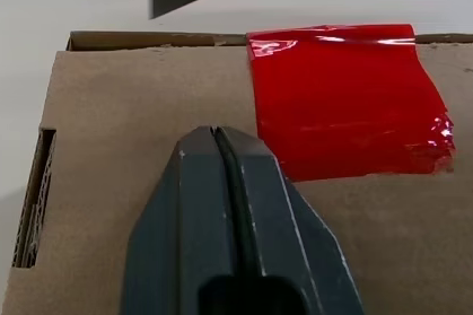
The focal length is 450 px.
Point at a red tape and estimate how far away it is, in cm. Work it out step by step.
Location: (349, 105)
Endpoints: (256, 106), (440, 96)
Apparent size = √((440 - 256)² + (106 - 96)²) = 184 px
Real size ≈ 4.6 cm
Depth = focal length · real size / apparent size = 450 · 4.6 / 184 = 11.2 cm
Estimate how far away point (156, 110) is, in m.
0.111
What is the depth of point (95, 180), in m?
0.099
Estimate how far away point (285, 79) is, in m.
0.116
